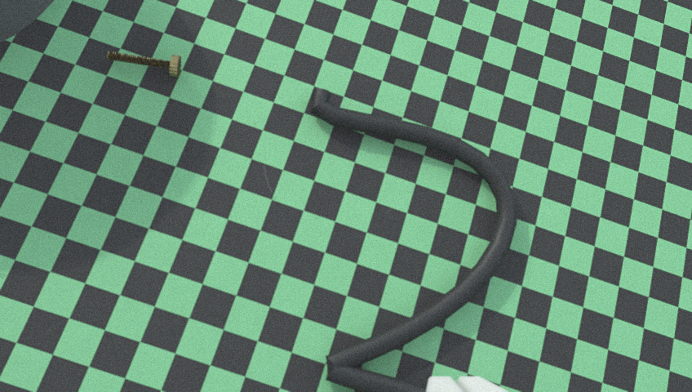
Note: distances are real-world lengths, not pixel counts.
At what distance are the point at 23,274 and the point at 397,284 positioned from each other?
0.381 feet

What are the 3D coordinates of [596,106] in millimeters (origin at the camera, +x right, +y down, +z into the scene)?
(94, -34, 236)

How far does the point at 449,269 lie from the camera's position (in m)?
0.209

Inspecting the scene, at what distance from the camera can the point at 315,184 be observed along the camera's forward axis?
0.211 m

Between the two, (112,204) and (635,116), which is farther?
(635,116)

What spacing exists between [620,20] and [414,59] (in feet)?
0.288

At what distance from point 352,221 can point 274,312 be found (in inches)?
1.55

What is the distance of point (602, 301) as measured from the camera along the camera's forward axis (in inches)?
8.41

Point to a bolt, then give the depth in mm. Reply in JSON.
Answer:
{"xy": [149, 61], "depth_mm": 211}

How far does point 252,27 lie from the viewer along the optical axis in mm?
225

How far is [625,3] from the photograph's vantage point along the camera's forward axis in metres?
0.251

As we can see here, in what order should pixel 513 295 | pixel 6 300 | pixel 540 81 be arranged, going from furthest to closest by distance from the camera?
pixel 540 81 > pixel 513 295 > pixel 6 300

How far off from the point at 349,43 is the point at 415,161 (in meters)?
0.050

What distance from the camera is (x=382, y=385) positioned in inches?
7.44

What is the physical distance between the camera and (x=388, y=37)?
23.1 cm

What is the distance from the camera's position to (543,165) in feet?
0.739

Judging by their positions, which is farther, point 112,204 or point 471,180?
point 471,180

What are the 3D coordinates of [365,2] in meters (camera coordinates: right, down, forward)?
(0.007, -0.073, 0.234)
